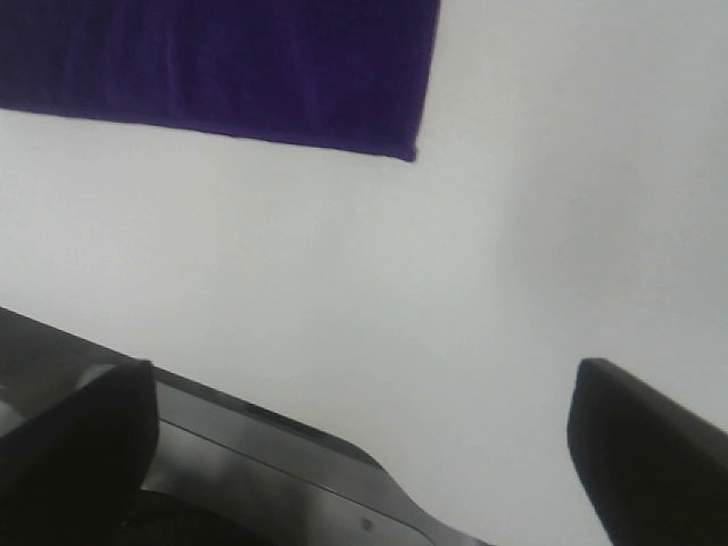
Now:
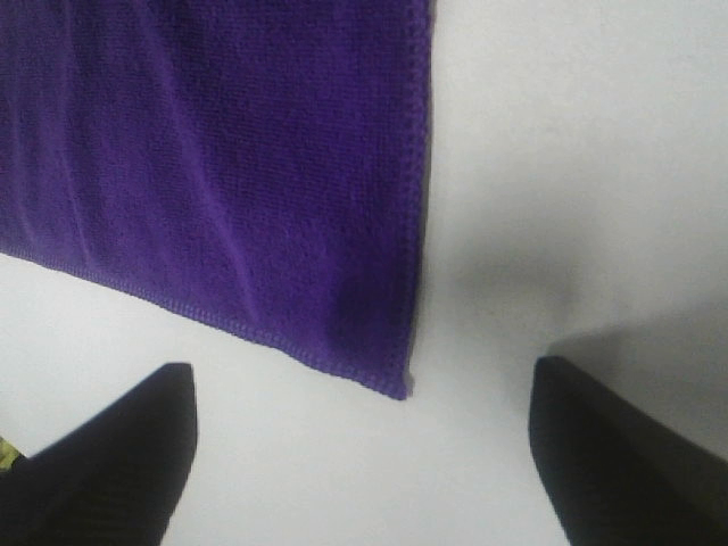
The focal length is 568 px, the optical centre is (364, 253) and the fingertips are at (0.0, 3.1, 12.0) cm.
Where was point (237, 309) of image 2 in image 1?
[301, 126]
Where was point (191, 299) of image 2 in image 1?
[263, 124]
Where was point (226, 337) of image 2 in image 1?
[288, 147]
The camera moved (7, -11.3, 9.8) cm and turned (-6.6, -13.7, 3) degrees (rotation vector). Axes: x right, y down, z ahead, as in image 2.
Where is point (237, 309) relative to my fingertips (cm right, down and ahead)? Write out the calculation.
Same point in image 1: (301, 126)
Lens distortion: small
Corrected for the turn = (301, 126) rotated by (6.6, 13.7, -3) degrees = (429, 55)
Parallax in y = 55 − 309 = -254 px
Pixels from centre = 55 − 253 = -198 px
Depth = (focal length × move down − pixels from centre × move ahead) / parallax = (568 × (-11.3) − (-198) × 9.8) / (-254) = (-6418.4 − (-1940.4)) / (-254) = -4478 / (-254) = 17.6 cm
Right of the camera = (x − centre x) × depth / focal length = (237 − 364) × 17.6 / 568 = -3.9 cm
Down from the camera = (y − centre y) × depth / focal length = (309 − 253) × 17.6 / 568 = 1.7 cm
Offset = (right, down, depth) − fingertips = (-3.9, 1.7, 17.6) − (0.0, 3.1, 12.0) = (-3.9, -1.4, 5.6) cm
Between the fingers? no
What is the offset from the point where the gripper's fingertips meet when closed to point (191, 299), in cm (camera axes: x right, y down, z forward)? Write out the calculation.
Same point in image 1: (263, 124)
Lens distortion: small
Corrected for the turn = (263, 124) rotated by (6.6, 13.7, -3) degrees = (390, 57)
Parallax in y = 57 − 299 = -242 px
Pixels from centre = 57 − 253 = -196 px
Depth = (focal length × move down − pixels from centre × move ahead) / parallax = (568 × (-11.3) − (-196) × 9.8) / (-242) = (-6418.4 − (-1920.8)) / (-242) = -4497.6 / (-242) = 18.6 cm
Right of the camera = (x − centre x) × depth / focal length = (191 − 364) × 18.6 / 568 = -5.7 cm
Down from the camera = (y − centre y) × depth / focal length = (299 − 253) × 18.6 / 568 = 1.5 cm
Offset = (right, down, depth) − fingertips = (-5.7, 1.5, 18.6) − (0.0, 3.1, 12.0) = (-5.7, -1.6, 6.6) cm
Between the fingers? no
